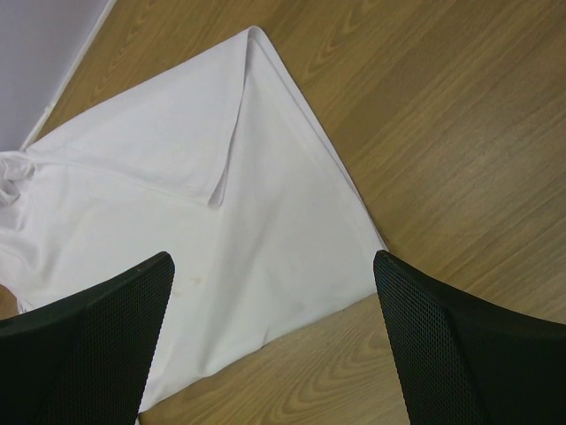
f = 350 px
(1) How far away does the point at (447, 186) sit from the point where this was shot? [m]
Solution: Around 0.255 m
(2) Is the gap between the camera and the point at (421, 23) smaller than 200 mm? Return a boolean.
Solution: False
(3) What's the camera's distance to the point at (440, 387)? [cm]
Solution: Around 8.6 cm
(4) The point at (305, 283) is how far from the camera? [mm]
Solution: Around 306 mm
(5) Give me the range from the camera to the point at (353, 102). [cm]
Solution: Around 29.1 cm
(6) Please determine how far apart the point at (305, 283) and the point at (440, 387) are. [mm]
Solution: Around 221 mm
